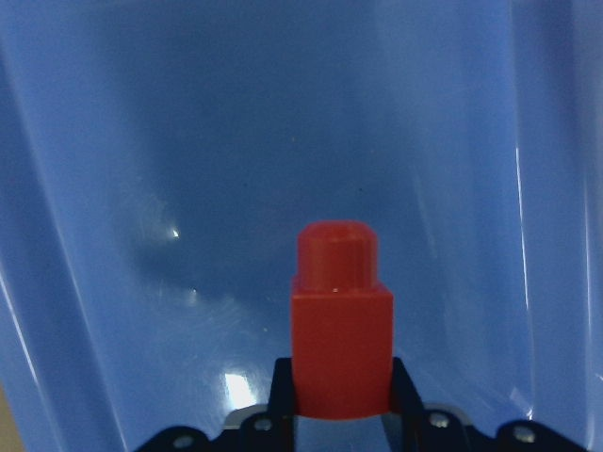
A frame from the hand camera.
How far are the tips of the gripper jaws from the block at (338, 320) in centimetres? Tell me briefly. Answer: Estimated at 3.4 centimetres.
